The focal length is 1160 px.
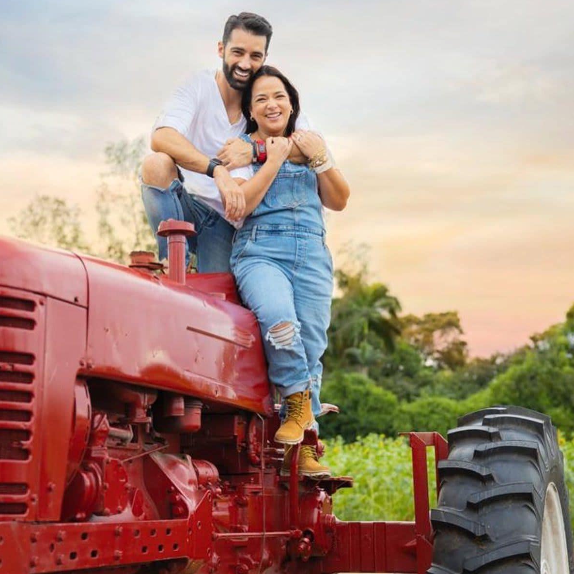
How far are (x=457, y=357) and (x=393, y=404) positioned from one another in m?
22.3

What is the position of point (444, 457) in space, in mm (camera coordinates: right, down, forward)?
(852, 920, 6285)

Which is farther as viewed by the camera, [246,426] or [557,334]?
[557,334]

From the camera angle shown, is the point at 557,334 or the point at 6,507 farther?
the point at 557,334

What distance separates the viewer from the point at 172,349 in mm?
4628

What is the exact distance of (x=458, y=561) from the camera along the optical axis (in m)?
5.32

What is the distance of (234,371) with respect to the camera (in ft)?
17.0

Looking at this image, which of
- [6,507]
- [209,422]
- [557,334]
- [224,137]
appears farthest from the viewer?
[557,334]

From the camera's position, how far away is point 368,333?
149ft

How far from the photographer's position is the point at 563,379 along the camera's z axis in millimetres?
33318

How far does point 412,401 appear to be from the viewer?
39625 millimetres

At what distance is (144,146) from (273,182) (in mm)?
24561

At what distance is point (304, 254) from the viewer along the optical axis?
5828mm

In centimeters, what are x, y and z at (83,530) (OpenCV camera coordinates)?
(-67, 80, 384)

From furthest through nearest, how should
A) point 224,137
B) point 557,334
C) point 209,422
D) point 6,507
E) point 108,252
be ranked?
point 557,334
point 108,252
point 224,137
point 209,422
point 6,507

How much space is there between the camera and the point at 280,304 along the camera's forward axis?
551 cm

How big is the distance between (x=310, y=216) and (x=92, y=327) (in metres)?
2.01

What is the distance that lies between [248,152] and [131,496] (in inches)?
85.6

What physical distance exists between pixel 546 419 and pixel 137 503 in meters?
2.67

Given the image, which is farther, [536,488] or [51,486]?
[536,488]

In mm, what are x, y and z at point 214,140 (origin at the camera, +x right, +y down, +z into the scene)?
(-397, -799, 6364)

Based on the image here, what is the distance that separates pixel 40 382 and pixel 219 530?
1472 mm

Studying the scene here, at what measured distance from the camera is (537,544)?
5.32m
